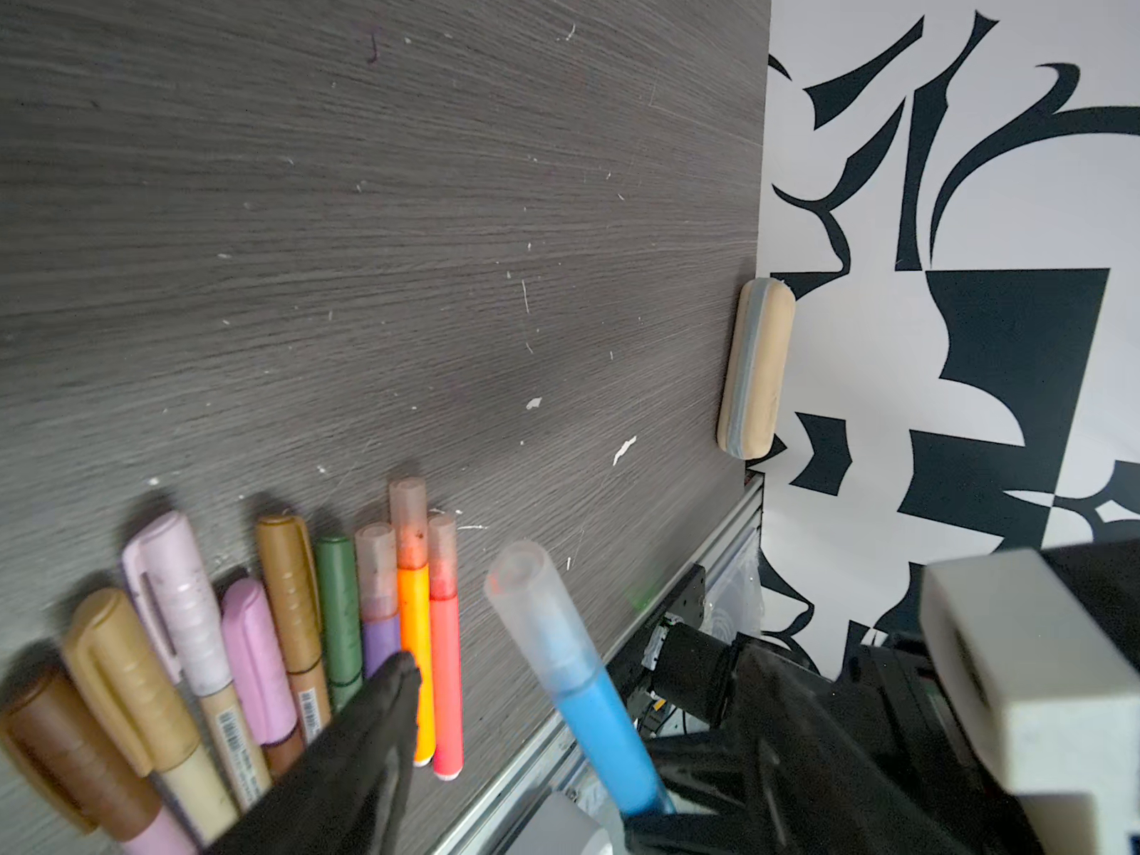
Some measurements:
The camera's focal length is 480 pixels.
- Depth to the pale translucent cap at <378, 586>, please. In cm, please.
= 20
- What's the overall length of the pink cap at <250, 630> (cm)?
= 6
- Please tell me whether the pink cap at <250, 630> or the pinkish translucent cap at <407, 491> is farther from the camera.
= pinkish translucent cap
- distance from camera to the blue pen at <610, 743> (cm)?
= 13
